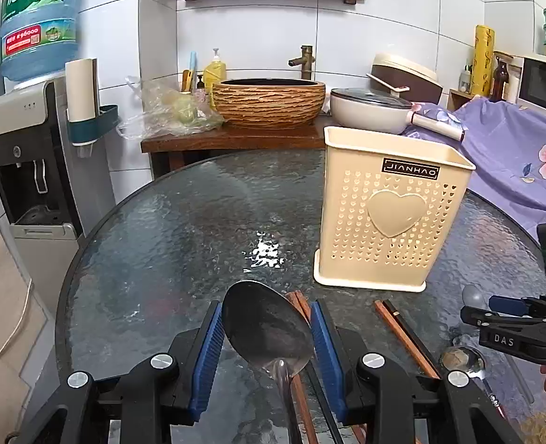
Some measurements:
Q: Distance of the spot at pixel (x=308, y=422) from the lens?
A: 17.7 cm from the camera.
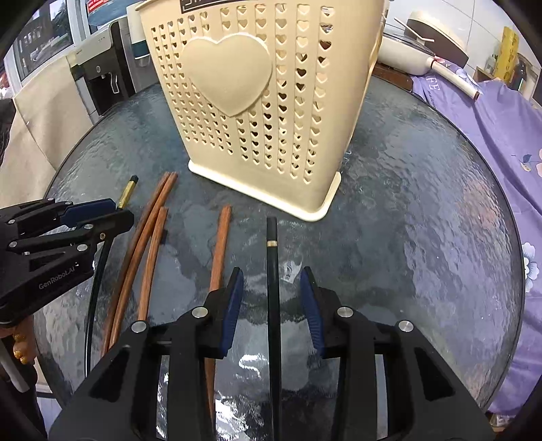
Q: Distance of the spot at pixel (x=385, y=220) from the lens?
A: 15.5 cm from the camera.
